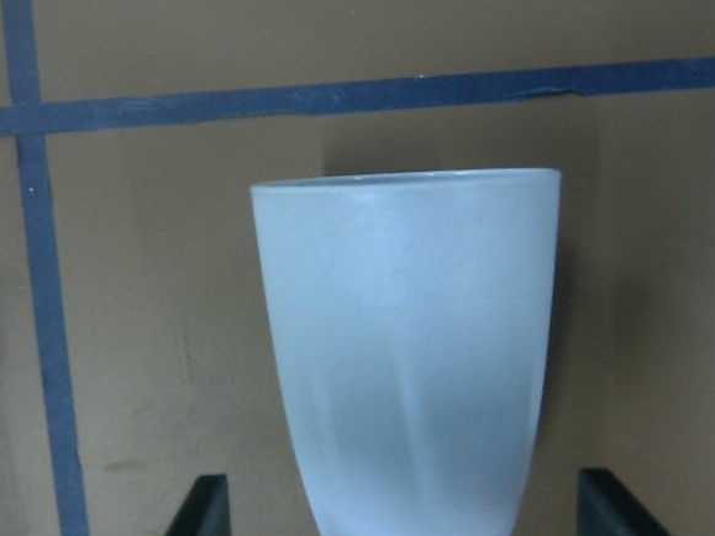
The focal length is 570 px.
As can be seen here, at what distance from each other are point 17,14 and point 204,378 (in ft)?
0.44

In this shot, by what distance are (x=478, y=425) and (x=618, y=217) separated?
0.10 metres

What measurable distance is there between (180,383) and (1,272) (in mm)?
70

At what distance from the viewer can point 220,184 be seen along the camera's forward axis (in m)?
0.19

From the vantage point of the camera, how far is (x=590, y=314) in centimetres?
19.4

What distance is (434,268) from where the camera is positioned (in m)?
0.12

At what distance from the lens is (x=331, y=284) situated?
12.5 cm

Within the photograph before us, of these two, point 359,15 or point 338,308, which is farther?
point 359,15

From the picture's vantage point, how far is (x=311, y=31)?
18.8 centimetres

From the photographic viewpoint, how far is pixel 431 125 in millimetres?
190

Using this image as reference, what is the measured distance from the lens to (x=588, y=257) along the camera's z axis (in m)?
0.19

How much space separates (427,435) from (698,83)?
15.1 centimetres

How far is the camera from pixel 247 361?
19.4cm

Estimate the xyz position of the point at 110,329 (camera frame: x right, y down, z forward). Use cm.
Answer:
(-8.3, 2.1, 19.3)

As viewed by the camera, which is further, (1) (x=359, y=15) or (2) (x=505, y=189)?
(1) (x=359, y=15)

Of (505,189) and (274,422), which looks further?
(274,422)

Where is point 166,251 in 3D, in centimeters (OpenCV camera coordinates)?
(-6.4, -0.6, 19.2)

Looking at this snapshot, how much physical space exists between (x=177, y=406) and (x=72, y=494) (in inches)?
1.90

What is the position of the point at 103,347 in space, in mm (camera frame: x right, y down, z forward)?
(-86, 27, 193)

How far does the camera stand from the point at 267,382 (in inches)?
7.66
